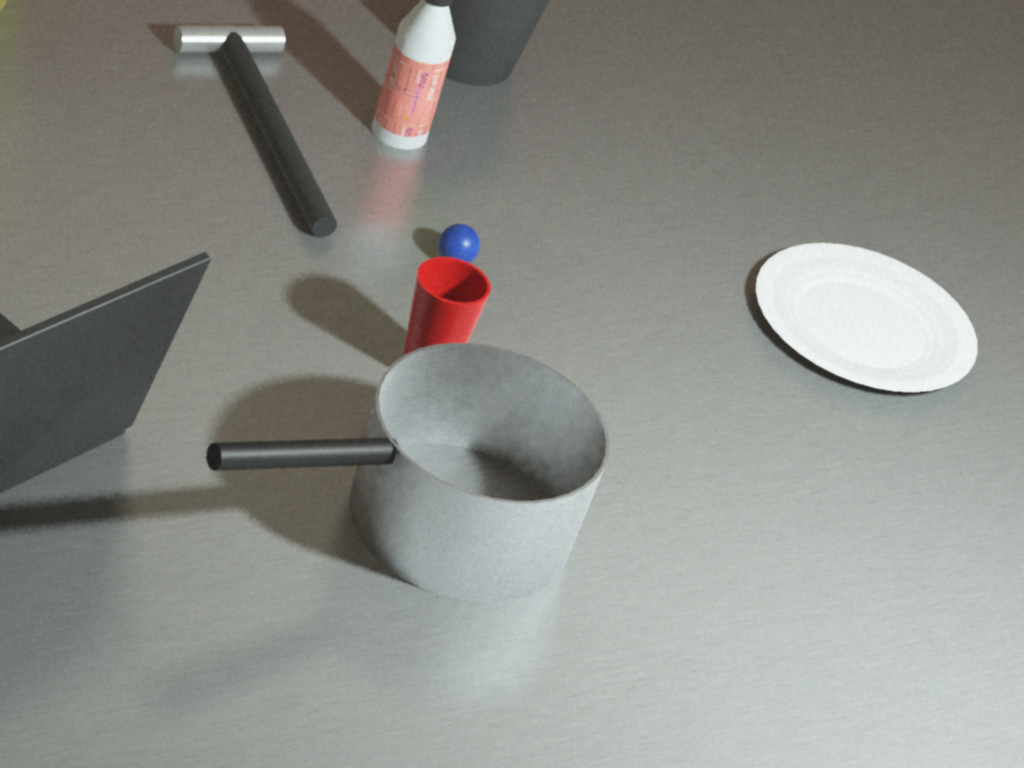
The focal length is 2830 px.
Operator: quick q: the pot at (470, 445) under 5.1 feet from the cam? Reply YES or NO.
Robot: NO
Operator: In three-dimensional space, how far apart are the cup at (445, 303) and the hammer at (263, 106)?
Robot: 1.3 feet
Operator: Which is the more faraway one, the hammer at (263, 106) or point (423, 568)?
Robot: The hammer at (263, 106)
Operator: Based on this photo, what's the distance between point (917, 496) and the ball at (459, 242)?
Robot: 1.6 feet
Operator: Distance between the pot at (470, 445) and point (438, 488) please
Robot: 0.7 feet
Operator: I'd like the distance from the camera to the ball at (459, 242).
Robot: 8.8 feet
